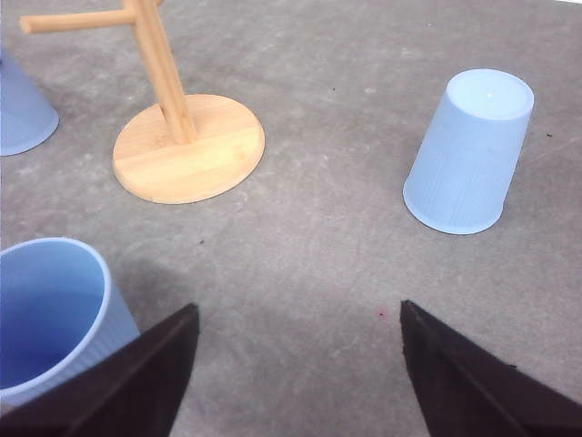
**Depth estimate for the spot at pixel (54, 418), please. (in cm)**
7

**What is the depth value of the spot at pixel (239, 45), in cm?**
55

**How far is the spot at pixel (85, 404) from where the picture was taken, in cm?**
7

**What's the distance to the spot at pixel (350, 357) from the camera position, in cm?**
28

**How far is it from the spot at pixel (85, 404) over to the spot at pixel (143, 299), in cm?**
26

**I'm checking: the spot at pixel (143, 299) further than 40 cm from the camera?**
No.

